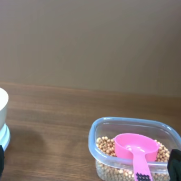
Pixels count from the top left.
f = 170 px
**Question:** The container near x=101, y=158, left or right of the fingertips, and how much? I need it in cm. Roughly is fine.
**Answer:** 2 right

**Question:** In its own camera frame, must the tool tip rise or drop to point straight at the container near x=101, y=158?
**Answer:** down

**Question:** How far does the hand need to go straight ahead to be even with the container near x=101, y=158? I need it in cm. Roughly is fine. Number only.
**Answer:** 12

